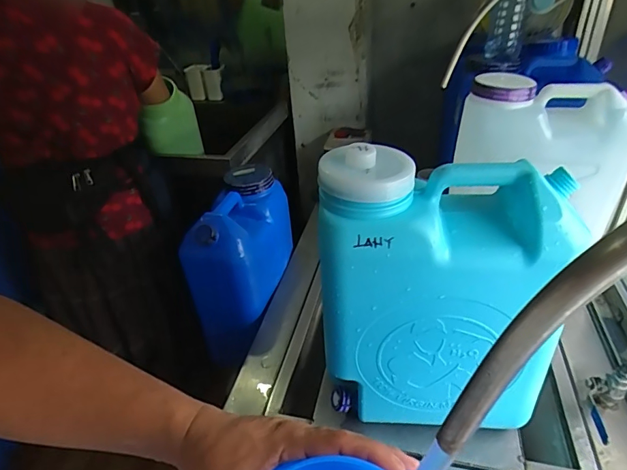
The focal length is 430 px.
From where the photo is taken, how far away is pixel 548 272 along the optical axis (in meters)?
0.490

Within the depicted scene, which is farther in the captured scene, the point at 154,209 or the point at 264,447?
the point at 154,209

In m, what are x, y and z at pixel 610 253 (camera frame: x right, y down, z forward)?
(0.070, 0.004, 0.100)

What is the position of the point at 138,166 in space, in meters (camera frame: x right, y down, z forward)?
(-0.414, -0.162, 1.009)

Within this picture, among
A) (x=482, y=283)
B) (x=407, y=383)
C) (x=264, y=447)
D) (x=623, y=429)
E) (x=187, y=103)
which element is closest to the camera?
(x=264, y=447)

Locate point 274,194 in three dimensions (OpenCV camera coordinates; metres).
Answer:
(-0.094, -0.099, 1.036)

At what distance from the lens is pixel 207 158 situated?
3.589ft

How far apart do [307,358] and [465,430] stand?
74.3 centimetres

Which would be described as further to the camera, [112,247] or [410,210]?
[112,247]

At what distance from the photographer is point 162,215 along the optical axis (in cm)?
106.2

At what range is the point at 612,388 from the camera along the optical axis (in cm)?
67.5

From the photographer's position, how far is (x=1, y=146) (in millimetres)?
967

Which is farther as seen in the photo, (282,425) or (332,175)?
(332,175)

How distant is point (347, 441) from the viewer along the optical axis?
28.1cm

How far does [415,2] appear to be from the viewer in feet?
4.152

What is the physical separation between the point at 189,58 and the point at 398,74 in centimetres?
80.6

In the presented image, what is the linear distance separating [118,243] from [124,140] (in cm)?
25.0

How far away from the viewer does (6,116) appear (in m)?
0.916

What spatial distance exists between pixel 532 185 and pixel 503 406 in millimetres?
344

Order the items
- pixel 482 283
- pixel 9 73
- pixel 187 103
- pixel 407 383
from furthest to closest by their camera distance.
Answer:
pixel 187 103 > pixel 9 73 > pixel 407 383 > pixel 482 283

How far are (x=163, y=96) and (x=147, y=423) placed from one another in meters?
1.030

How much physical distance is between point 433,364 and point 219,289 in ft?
1.666

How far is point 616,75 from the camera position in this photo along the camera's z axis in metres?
1.225
